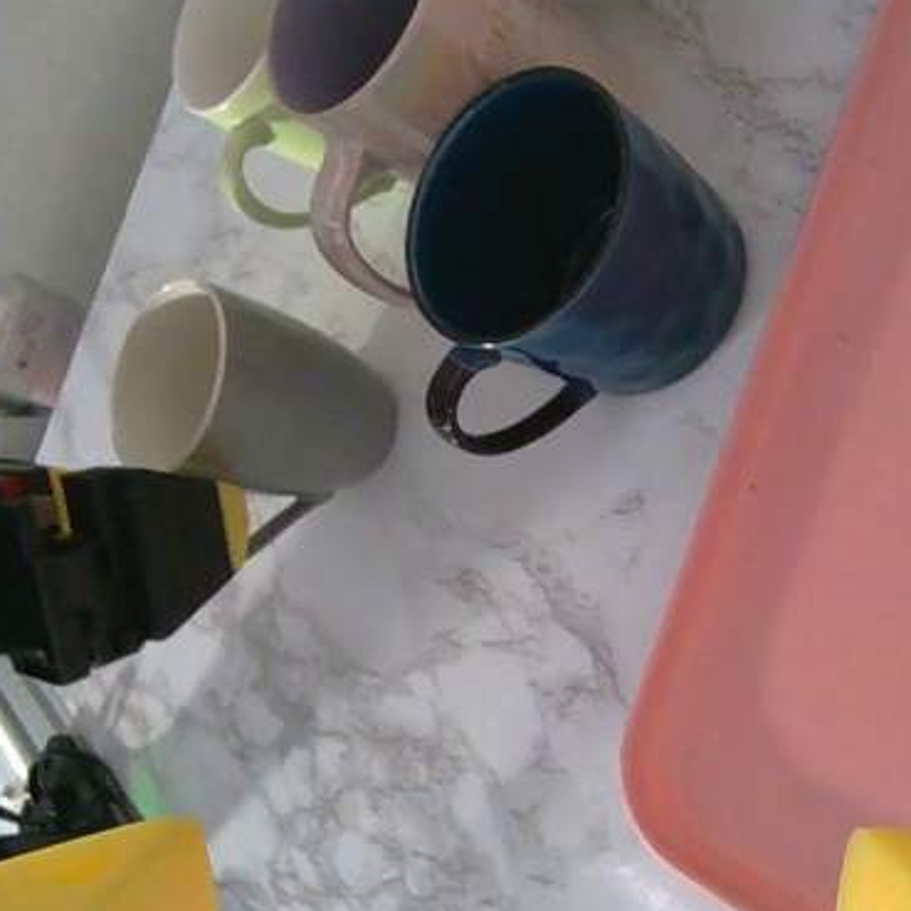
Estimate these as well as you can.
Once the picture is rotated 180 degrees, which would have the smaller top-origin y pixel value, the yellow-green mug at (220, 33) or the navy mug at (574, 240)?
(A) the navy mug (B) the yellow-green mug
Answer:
(A) the navy mug
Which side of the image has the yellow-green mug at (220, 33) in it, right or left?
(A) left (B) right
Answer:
(A) left
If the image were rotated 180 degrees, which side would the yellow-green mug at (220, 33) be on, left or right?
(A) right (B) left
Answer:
(A) right
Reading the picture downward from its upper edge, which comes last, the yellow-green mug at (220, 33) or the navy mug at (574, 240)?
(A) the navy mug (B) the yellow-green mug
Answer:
(A) the navy mug
